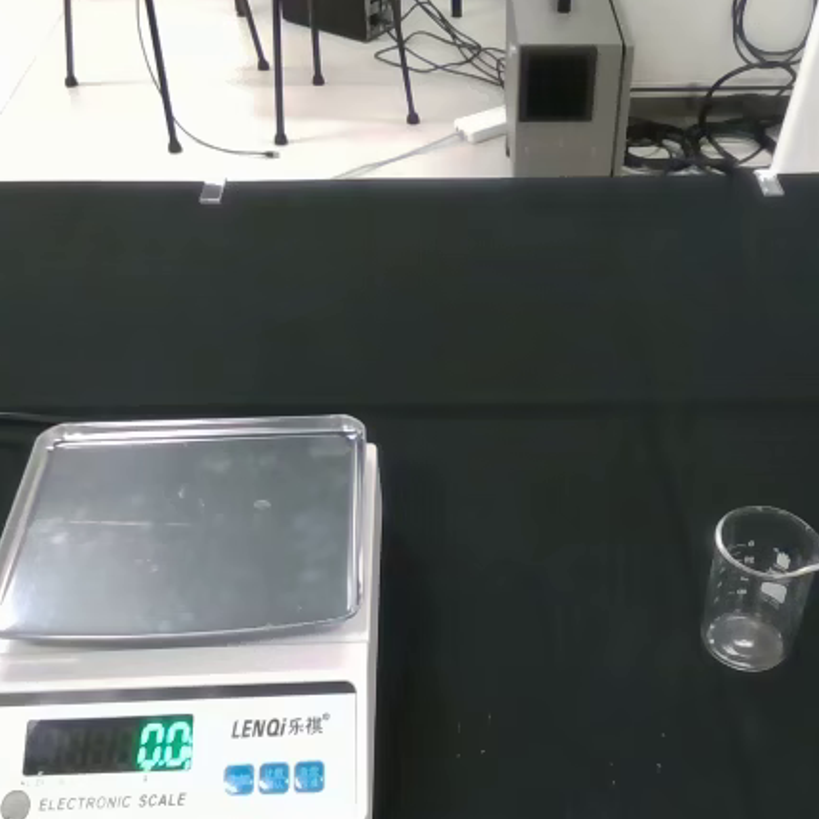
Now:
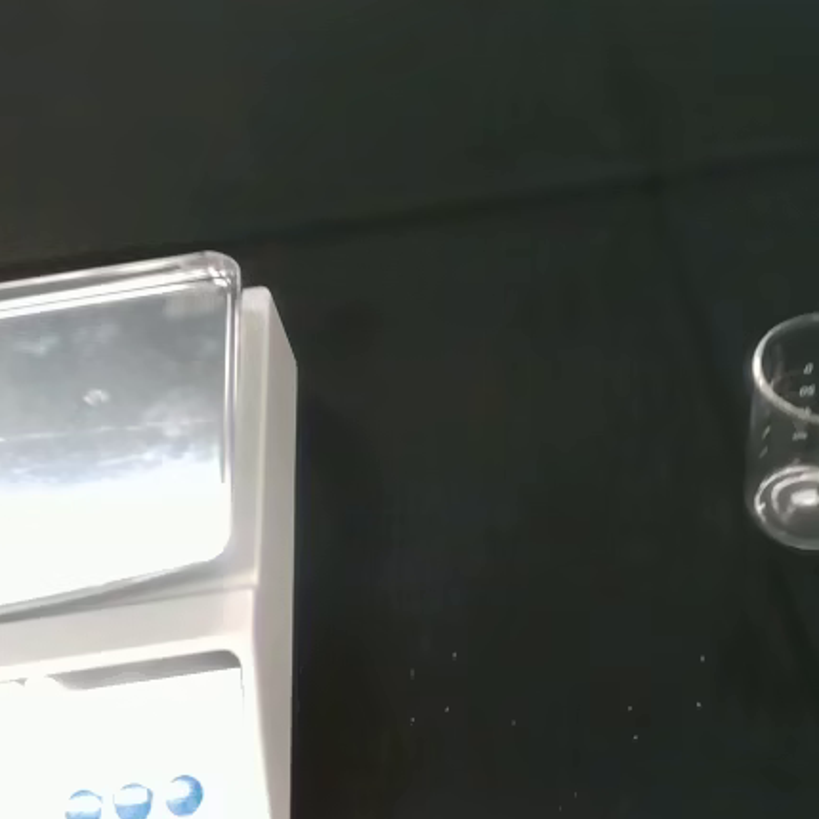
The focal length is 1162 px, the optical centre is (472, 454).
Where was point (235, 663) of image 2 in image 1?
[352, 690]
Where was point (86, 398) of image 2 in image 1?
[255, 504]
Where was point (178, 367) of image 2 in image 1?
[319, 490]
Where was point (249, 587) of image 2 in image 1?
[363, 641]
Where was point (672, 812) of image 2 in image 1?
out of view
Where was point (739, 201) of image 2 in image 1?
[709, 426]
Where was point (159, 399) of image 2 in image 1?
[305, 510]
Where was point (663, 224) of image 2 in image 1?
[653, 435]
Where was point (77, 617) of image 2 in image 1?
[244, 649]
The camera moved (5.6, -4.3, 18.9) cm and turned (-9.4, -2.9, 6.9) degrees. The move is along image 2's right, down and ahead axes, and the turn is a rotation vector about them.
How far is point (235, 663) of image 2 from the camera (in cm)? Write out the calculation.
Match in image 1: (352, 690)
Lens distortion: small
Corrected for the turn = (352, 690) rotated by (9.4, 2.9, -6.9) degrees = (430, 505)
Disparity in x = 430 - 235 = 195 px
Pixels from centre = 430 - 472 = -42 px
Depth = (focal length × move right - pixels from centre × move ahead) / disparity = (1162 × 5.6 - (-42) × 18.9) / 195 = (6507.2 - (-793.8)) / 195 = 7301 / 195 = 37.4 cm
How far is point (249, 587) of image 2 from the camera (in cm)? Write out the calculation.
Match in image 1: (363, 641)
Lens distortion: small
Corrected for the turn = (363, 641) rotated by (9.4, 2.9, -6.9) degrees = (435, 457)
Disparity in x = 435 - 249 = 186 px
Pixels from centre = 435 - 472 = -37 px
Depth = (focal length × move right - pixels from centre × move ahead) / disparity = (1162 × 5.6 - (-37) × 18.9) / 186 = (6507.2 - (-699.3)) / 186 = 7206.5 / 186 = 38.7 cm
